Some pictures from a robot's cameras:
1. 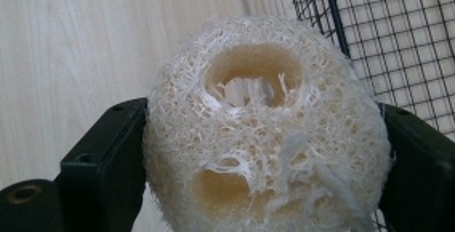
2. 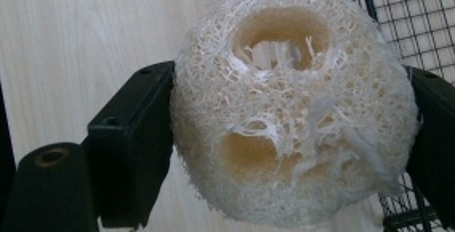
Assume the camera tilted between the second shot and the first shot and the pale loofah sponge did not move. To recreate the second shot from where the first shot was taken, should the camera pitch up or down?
down
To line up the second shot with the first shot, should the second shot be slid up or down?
down
